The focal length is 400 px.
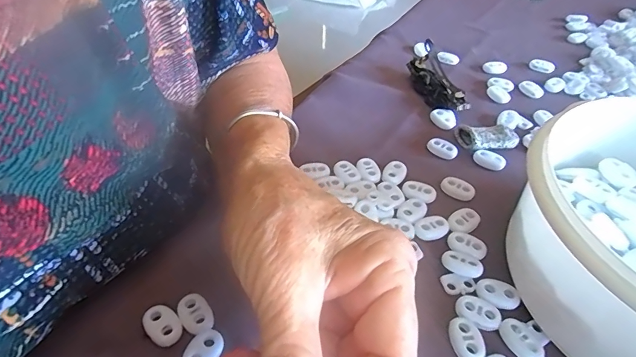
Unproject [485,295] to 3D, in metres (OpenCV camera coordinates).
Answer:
(0.090, 0.063, 0.218)

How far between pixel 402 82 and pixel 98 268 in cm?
29.3

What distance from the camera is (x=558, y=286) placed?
18.2 cm

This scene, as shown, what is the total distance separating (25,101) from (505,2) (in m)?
0.580

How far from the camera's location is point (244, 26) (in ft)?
0.882

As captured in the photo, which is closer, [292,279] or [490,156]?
[292,279]

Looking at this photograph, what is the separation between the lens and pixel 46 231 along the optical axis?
0.525ft

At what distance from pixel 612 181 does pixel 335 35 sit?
5.417 ft

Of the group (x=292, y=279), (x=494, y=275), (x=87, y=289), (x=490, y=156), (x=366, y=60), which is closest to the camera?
(x=292, y=279)

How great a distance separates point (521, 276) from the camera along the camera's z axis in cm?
21.8

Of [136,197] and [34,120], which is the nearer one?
[34,120]

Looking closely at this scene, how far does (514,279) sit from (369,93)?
199mm

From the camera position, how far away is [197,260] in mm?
236

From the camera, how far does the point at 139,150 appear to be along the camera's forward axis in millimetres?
196

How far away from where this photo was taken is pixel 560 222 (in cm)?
16.9

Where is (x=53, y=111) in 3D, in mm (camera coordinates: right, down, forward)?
(-104, -26, 154)

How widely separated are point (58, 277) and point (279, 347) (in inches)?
4.52

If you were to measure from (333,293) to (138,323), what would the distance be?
11.4 cm

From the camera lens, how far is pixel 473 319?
208mm

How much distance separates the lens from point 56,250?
171 mm

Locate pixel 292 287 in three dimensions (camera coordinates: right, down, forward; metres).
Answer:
(-0.009, 0.038, 0.138)

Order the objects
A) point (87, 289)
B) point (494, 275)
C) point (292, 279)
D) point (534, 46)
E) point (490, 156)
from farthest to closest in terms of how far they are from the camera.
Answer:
point (534, 46) > point (490, 156) > point (494, 275) > point (87, 289) > point (292, 279)

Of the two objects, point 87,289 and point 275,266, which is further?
point 87,289
